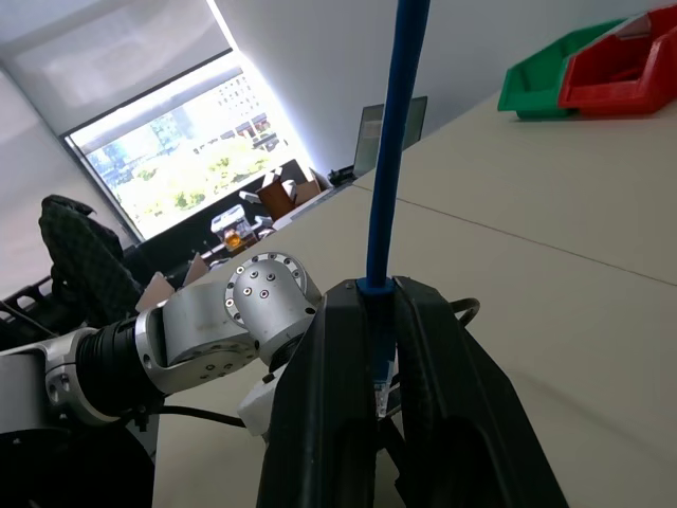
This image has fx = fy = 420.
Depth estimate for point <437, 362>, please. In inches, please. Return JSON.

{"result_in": 2.6}

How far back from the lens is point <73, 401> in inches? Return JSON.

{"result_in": 9.6}

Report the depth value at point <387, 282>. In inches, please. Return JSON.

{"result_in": 3.7}

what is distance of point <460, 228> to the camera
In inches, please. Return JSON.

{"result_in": 17.8}

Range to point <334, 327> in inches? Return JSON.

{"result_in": 2.8}

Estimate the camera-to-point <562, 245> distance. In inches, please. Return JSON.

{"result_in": 13.9}

